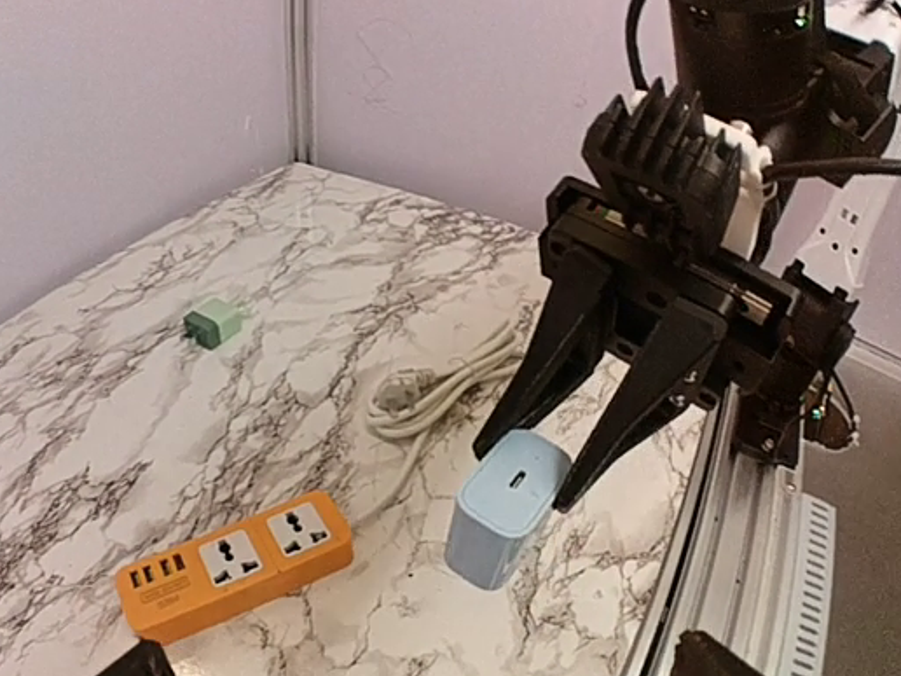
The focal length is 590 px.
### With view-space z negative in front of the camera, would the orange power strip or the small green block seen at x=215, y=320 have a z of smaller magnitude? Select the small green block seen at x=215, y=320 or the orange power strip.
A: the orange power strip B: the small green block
A

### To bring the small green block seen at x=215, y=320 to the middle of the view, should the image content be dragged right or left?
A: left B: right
B

